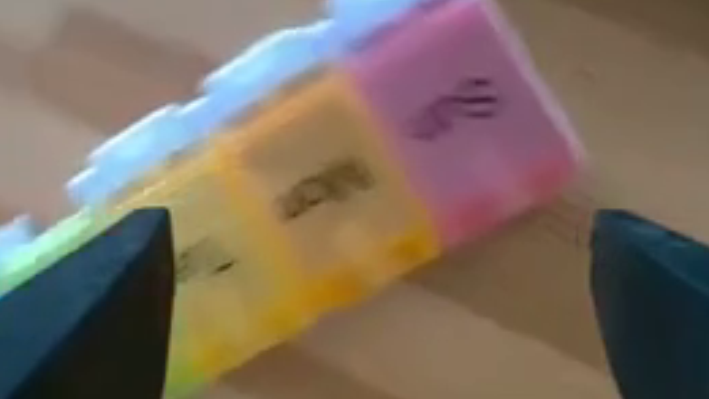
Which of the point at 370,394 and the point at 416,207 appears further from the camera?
the point at 370,394

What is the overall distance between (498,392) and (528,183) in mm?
58

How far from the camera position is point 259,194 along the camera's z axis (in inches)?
7.21

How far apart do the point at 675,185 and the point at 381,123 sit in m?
0.067

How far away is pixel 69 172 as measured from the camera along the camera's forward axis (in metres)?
0.216

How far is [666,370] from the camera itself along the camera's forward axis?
0.300ft

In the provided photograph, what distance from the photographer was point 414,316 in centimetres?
20.9

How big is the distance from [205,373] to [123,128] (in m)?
0.062

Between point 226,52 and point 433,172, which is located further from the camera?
point 226,52

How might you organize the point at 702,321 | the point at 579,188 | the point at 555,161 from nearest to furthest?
the point at 702,321 < the point at 555,161 < the point at 579,188

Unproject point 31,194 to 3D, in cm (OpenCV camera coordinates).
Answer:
(-8.1, -0.1, 21.9)

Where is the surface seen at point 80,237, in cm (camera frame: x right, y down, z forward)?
(-5.9, 0.8, 18.9)

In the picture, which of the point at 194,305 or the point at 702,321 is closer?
the point at 702,321

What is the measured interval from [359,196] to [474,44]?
0.038 metres

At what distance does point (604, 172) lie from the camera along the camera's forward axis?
19.6 centimetres

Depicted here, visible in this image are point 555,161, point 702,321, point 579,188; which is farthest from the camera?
point 579,188

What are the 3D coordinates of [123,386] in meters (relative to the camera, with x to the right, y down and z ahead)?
(-0.022, 0.018, 0.086)

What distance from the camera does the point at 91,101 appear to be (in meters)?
0.212

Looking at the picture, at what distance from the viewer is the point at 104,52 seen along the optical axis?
20.9 centimetres

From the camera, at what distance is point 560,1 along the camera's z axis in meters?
0.190

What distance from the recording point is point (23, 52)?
212 mm

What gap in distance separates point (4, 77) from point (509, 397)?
144mm

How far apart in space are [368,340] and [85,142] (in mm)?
83
